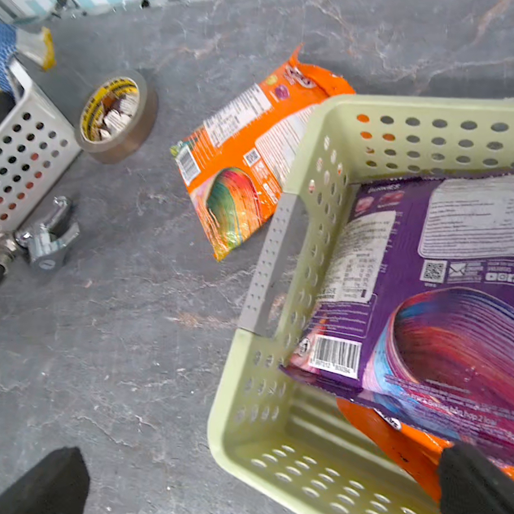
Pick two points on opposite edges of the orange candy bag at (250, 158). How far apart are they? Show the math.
Real span ≈ 15.7 cm
Opposite edges: (194, 204), (345, 81)
Span in pixels = √((345 - 194)² + (204 - 81)²) = 195 px
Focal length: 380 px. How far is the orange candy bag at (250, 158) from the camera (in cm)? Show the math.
Distance = focal length × real span / span in pixels = 380 × 15.7 / 195 = 30.6 cm
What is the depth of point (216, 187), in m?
0.32
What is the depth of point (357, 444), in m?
0.25
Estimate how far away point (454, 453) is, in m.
0.09
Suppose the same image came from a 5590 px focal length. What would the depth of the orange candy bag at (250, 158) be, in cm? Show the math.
Distance = focal length × real span / span in pixels = 5590 × 15.7 / 195 = 450.1 cm
